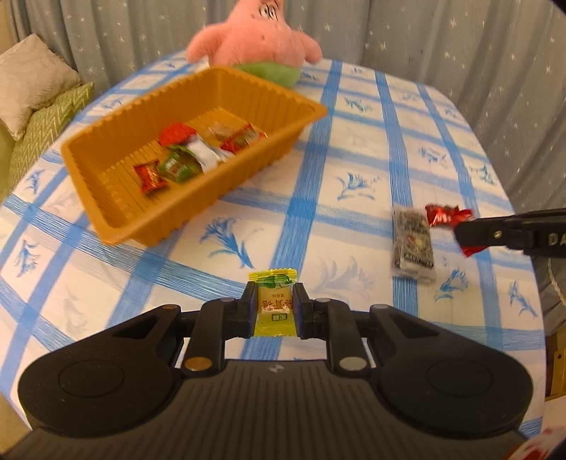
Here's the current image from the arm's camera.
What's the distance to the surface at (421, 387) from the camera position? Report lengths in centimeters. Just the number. 4.6
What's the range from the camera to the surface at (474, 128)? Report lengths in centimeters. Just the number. 67.3
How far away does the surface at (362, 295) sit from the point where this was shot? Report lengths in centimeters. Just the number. 22.0
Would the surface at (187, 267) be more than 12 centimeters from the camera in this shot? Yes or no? yes
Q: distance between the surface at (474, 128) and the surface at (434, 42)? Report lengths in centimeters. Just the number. 34.6
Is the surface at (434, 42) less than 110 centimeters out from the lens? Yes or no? yes
